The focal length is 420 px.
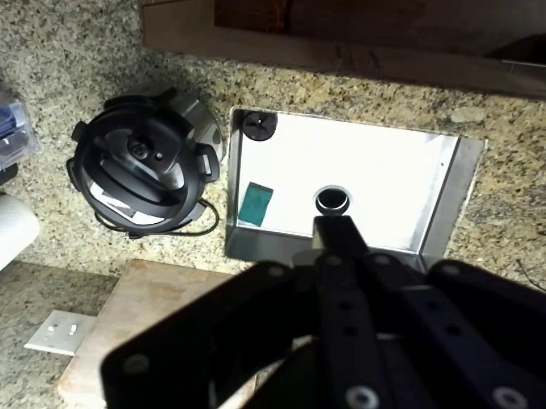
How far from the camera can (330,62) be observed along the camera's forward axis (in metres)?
0.94

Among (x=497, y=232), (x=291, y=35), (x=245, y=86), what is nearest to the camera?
(x=245, y=86)

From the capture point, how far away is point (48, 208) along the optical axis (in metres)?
1.00

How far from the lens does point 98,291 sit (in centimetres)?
100.5

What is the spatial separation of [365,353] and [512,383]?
0.03m

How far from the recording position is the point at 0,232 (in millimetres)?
917

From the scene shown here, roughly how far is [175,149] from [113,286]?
53.5cm

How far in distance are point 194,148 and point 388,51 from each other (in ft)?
2.85

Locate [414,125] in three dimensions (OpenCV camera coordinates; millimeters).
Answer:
(281, -157, 839)

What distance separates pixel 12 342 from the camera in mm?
846

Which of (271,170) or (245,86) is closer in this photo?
(245,86)

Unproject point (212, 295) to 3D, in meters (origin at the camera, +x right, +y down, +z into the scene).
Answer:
(-0.016, 0.024, 0.109)

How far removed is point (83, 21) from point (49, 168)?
345mm

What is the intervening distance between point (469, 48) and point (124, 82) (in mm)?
1303

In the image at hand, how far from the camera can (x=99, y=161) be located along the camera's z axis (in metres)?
0.65

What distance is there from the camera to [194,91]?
0.84 metres

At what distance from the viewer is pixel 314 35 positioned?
5.055ft

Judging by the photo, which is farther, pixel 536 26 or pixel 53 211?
pixel 536 26

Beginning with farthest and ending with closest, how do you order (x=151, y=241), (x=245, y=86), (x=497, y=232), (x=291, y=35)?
1. (x=291, y=35)
2. (x=151, y=241)
3. (x=497, y=232)
4. (x=245, y=86)

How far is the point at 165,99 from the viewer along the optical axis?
719mm

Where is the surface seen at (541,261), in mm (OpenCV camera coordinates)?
(603, 127, 956)

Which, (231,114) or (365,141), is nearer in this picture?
(231,114)

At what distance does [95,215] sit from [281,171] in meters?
0.47
